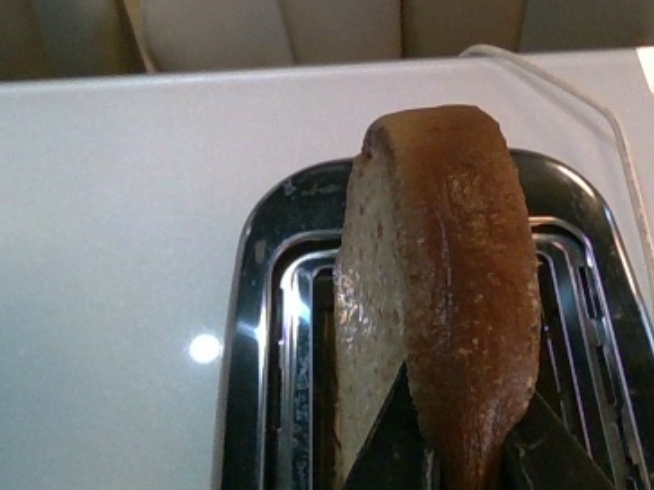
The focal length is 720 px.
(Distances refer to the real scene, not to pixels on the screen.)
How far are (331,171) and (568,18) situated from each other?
484mm

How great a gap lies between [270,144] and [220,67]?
143 millimetres

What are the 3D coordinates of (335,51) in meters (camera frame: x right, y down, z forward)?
(0.009, -0.205, 0.748)

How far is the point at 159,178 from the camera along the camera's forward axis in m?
0.559

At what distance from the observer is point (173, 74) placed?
61.9 centimetres

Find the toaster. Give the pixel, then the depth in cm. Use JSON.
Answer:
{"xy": [252, 313], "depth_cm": 27.1}

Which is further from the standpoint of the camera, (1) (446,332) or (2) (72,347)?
(2) (72,347)

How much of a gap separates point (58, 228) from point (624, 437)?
436 millimetres

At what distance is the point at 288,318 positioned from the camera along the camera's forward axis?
269mm

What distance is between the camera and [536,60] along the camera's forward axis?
1.911 ft

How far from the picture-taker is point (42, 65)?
2.665 ft

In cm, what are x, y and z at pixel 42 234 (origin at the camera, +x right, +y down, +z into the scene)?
(-20.6, -0.9, 54.1)

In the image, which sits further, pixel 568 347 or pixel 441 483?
pixel 568 347

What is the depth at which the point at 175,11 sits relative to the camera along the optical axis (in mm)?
631

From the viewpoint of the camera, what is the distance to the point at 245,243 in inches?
11.39

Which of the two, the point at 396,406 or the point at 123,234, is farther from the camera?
the point at 123,234

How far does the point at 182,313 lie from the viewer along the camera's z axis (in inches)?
19.42
